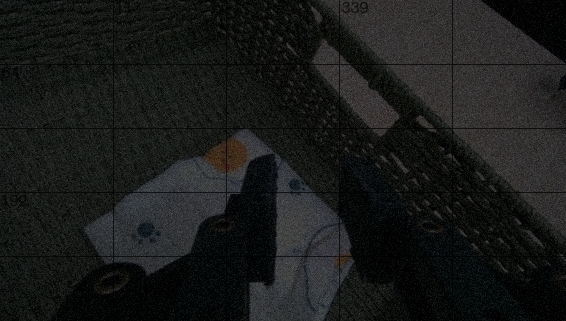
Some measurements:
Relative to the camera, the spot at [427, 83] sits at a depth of 0.38 m.
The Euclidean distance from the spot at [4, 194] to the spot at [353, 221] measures 0.24 m.
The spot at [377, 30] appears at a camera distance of 0.41 m.
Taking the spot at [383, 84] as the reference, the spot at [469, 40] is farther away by 0.28 m.
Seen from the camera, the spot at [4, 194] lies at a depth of 0.20 m.
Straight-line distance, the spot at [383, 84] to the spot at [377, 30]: 0.28 m.
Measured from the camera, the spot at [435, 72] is 0.40 m away.
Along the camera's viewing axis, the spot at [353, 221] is 0.09 m out.
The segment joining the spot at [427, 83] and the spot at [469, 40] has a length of 0.16 m.
